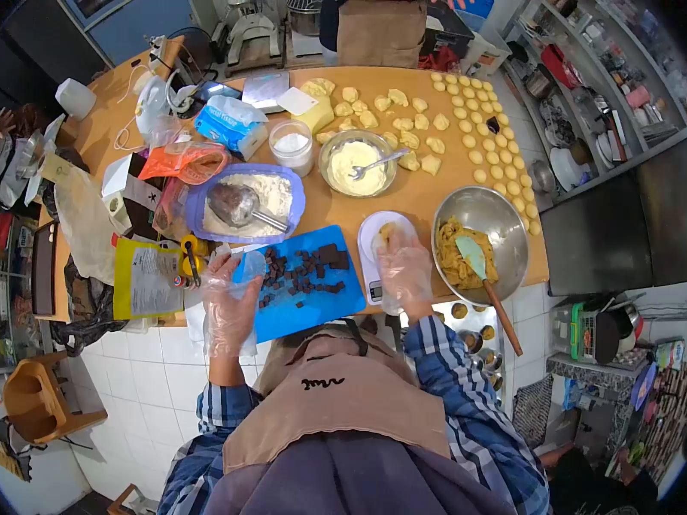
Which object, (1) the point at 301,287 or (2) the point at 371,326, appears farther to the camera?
(2) the point at 371,326

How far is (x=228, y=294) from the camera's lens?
330mm

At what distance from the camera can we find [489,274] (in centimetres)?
55.0

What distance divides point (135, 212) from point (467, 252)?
72.3 cm

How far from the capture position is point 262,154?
61.8cm

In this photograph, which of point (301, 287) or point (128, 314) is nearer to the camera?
point (128, 314)

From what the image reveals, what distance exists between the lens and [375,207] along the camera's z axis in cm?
60.8

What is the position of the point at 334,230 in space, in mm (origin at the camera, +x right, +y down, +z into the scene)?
(-21, -60, 594)

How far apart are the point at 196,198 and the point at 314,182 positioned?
0.938 feet

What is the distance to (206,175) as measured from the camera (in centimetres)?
45.5

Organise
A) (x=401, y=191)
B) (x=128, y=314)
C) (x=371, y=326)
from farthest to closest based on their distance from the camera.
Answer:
(x=371, y=326)
(x=401, y=191)
(x=128, y=314)

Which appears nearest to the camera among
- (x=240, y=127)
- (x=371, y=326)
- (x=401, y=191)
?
(x=240, y=127)

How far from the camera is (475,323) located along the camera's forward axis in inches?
33.09

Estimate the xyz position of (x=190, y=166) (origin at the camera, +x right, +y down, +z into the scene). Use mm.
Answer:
(-297, -179, 429)

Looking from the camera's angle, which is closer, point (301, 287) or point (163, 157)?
point (163, 157)

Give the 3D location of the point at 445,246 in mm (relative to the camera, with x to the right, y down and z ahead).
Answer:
(241, -27, 591)

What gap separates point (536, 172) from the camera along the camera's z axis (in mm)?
1365

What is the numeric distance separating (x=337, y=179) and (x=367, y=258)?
0.192 meters

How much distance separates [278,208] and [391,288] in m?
0.281

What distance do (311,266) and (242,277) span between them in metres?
0.235

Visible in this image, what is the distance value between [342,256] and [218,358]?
1.144 feet

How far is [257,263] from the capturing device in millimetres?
360

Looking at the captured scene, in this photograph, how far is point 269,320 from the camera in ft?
1.764
